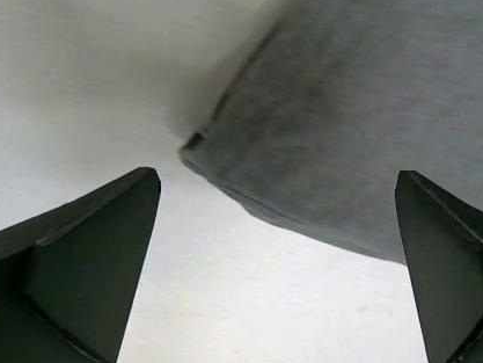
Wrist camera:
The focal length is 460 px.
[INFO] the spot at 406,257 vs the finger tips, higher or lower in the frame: lower
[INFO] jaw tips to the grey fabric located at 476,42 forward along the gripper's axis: 2.7 in
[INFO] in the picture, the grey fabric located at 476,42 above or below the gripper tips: above
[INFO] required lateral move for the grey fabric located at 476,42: right
